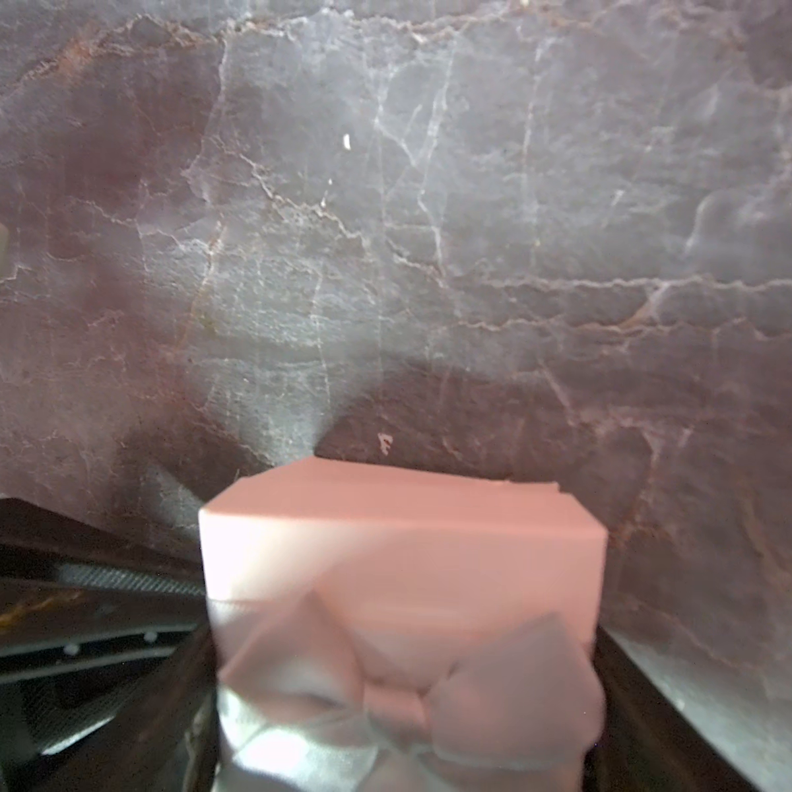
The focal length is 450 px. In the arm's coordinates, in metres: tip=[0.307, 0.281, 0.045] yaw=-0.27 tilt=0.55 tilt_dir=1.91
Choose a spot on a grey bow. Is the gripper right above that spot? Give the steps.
Grey bow: at (399, 686)
Going straight down, the gripper lands at: (390, 641)
Gap right in the image ~ 0.007 m
Gap up in the image ~ 0.003 m
Image right, in the arm's axes = (cos(yaw), sin(yaw)) = (cos(-0.27), sin(-0.27)) = (0.964, -0.267)
Image up, in the arm's axes = (-sin(yaw), cos(yaw)) = (0.267, 0.964)
Move = gap right * image right + gap up * image up = 0.007 * (0.964, -0.267) + 0.003 * (0.267, 0.964) = (0.008, 0.001) m
New position = tip + move = (0.307, 0.281) + (0.008, 0.001) = (0.315, 0.282) m
Distance to move = sqrt(0.008**2 + 0.001**2) = 0.008 m
Lined up (within 0.02 m)? 0.008 < 0.02, so yes
